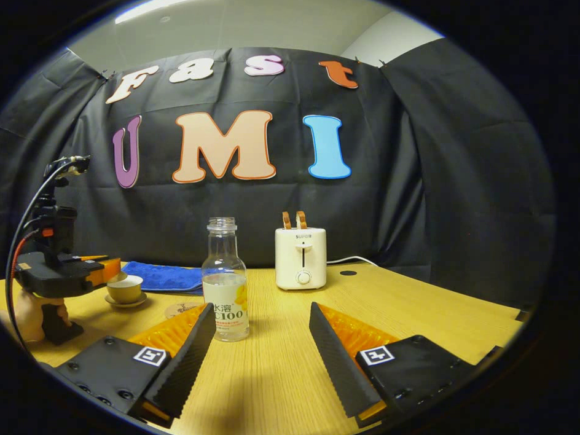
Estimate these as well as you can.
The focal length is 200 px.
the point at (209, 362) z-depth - 0.17 meters
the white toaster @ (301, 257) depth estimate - 0.48 meters
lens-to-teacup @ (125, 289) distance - 0.26 meters
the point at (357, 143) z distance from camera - 0.76 meters
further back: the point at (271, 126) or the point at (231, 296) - The point at (271, 126)
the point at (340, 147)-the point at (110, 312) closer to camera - The point at (110, 312)
